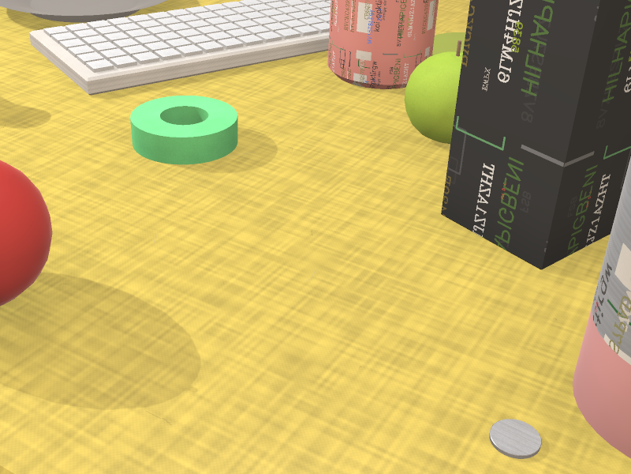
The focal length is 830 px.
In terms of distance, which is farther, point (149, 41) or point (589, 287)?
point (149, 41)

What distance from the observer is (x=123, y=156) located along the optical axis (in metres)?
0.54

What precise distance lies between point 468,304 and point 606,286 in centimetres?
9.6

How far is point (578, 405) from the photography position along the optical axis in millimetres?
350

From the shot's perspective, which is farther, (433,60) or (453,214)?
(433,60)

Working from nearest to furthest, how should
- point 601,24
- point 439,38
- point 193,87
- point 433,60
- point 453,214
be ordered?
point 601,24 < point 453,214 < point 433,60 < point 193,87 < point 439,38

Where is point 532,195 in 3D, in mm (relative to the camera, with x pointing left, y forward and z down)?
(-112, 429, -21)

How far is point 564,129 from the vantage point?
0.40m

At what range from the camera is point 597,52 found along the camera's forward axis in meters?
0.38

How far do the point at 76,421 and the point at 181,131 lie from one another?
0.24 m

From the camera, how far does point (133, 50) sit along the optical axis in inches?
26.00

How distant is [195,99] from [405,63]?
173 millimetres

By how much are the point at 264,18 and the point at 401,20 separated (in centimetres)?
17.1

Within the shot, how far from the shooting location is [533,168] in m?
0.42

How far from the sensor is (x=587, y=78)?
386mm

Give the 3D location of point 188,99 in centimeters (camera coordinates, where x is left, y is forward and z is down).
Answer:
(8.8, 57.4, -9.5)

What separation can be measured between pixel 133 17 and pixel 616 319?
0.55m

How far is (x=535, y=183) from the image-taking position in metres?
0.42

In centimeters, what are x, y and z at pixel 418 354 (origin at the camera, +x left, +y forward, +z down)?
(-4.7, 37.6, 5.3)

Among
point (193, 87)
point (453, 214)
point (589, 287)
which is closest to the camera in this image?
point (589, 287)

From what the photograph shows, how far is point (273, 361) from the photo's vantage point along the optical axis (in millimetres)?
368

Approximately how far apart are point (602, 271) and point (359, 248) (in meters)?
0.15
